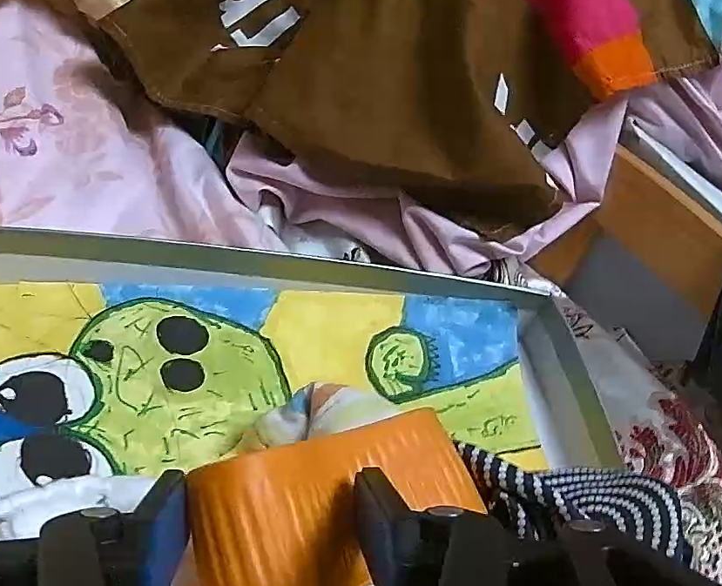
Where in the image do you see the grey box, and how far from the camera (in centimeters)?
[178,256], 32.0 centimeters

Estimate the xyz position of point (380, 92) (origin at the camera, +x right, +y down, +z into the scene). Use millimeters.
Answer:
(14, -121, 382)

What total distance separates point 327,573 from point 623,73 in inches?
14.12

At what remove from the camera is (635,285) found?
44.0 centimetres

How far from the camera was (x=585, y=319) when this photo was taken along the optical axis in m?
0.416

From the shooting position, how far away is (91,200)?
360mm

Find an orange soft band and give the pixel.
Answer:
(318, 527)

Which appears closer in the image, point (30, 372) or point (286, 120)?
point (30, 372)

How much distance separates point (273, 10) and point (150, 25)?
102mm

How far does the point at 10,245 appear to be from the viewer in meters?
0.294

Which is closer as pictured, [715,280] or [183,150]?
[715,280]

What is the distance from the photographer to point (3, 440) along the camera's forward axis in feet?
0.798

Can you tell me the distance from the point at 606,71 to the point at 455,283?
16.8 cm

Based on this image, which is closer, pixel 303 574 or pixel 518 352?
pixel 303 574

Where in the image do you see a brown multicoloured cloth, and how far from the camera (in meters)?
(441, 17), 0.377 meters

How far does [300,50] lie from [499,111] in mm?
131

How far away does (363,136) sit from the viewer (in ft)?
1.251

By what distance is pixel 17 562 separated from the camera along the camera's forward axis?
0.257ft

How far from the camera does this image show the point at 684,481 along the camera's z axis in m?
0.299

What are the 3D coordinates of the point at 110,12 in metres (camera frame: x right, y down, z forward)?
(-0.173, -0.204, 0.411)
